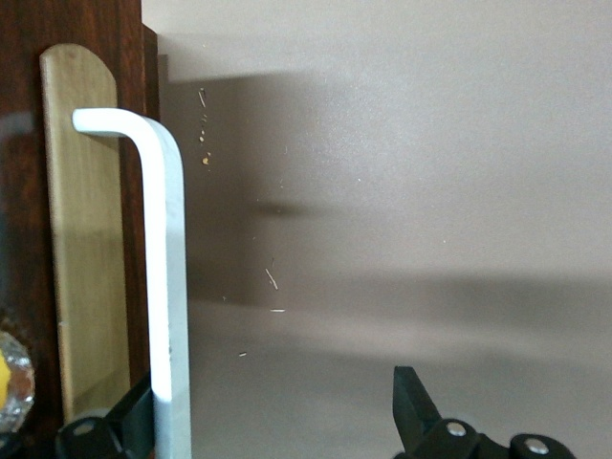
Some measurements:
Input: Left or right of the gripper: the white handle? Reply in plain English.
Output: Should be left.
